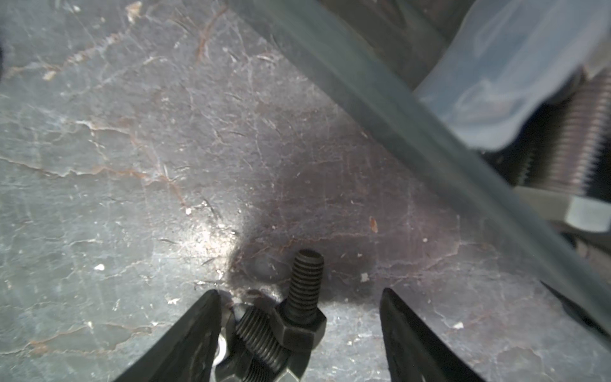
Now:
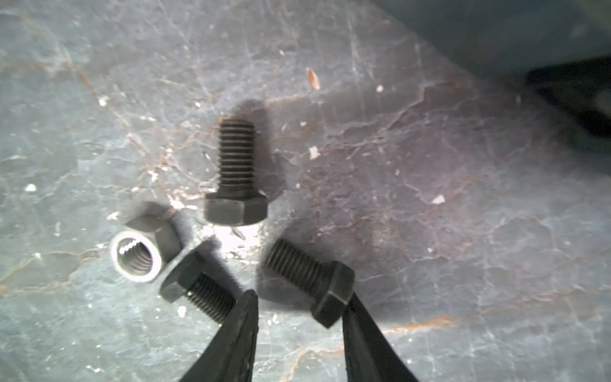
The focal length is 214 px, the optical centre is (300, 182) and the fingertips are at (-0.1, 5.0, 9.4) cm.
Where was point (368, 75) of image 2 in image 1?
[417, 229]
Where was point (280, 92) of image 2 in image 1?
[345, 229]
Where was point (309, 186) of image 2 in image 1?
[356, 302]
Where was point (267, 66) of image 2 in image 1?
[338, 209]
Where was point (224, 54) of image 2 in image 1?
[305, 195]
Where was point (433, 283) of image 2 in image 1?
out of view
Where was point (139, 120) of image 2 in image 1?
[219, 230]
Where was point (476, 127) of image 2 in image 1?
[494, 278]
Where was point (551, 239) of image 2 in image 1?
[541, 366]
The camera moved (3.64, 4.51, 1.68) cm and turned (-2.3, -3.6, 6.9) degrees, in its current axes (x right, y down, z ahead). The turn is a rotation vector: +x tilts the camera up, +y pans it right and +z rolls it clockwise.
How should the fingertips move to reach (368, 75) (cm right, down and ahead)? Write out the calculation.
Match in image 1: (417, 229)
Lens distortion: small, but non-square pixels can throw off triangulation
Depth by eye ≈ 7.7 cm
Right of the camera ≈ 2.4 cm
Down from the camera ≈ -3.6 cm
From the fingertips = (right, down, depth) - fingertips = (2.4, -3.6, 7.7) - (-0.1, 5.0, 9.4) = (2.5, -8.6, -1.7) cm
Between the fingers? no
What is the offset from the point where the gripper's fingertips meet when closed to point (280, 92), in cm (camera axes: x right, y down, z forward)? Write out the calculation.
Match in image 1: (345, 229)
Lens distortion: small
With the camera's turn undone = (345, 229) rotated by (2.3, 3.6, -6.9) degrees = (364, 214)
Parallax in y = 214 - 92 = 122 px
Pixels from centre = 214 - 182 = 32 px
Depth = (focal length · move down - pixels from centre · move ahead) / parallax = (214 · 4.51 - 32 · 1.68) / 122 = (965.14 - 53.76) / 122 = 911.38 / 122 = 7.5 cm
Right of the camera = (x - centre x) · depth / focal length = (280 - 300) · 7.5 / 214 = -0.7 cm
Down from the camera = (y - centre y) · depth / focal length = (92 - 182) · 7.5 / 214 = -3.2 cm
From the fingertips = (right, down, depth) - fingertips = (-0.7, -3.2, 7.5) - (-0.1, 5.0, 9.4) = (-0.6, -8.2, -1.9) cm
Between the fingers? no
